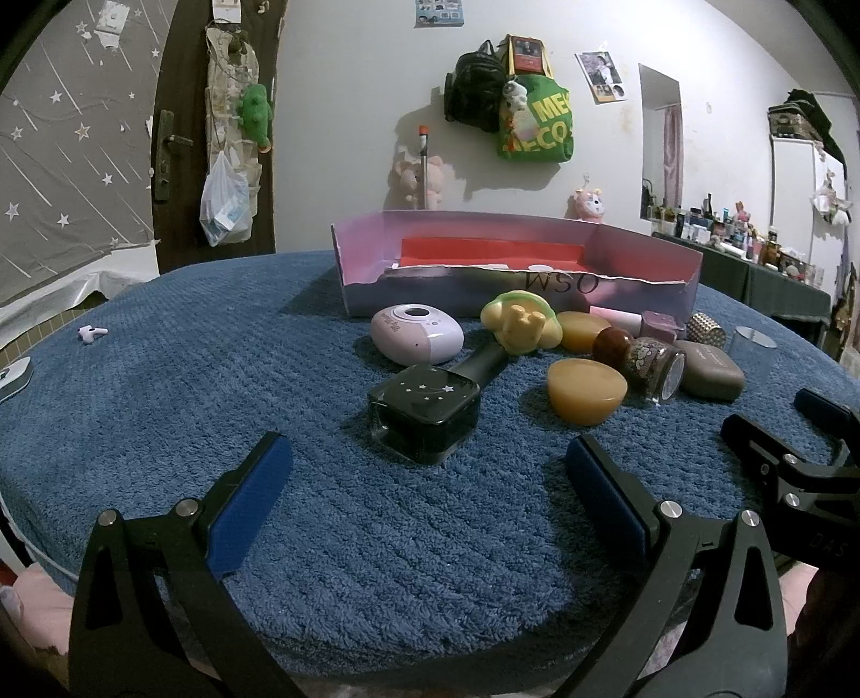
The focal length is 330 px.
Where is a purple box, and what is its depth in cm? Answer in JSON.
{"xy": [635, 253], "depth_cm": 32.8}
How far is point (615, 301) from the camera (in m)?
0.227
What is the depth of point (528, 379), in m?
0.162
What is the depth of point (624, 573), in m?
0.064
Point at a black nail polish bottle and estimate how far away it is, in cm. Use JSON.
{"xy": [425, 414], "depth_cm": 10.8}
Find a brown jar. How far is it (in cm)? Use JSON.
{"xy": [645, 365], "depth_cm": 13.6}
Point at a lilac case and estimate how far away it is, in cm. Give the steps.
Pixel: (417, 336)
Edge pixels: (371, 337), (462, 331)
Apparent size = sqrt((462 - 371)^2 + (337 - 331)^2) = 91 px
Real size ≈ 4.9 cm
Depth = focal length * real size / apparent size = 330 * 4.9 / 91 = 17.8 cm
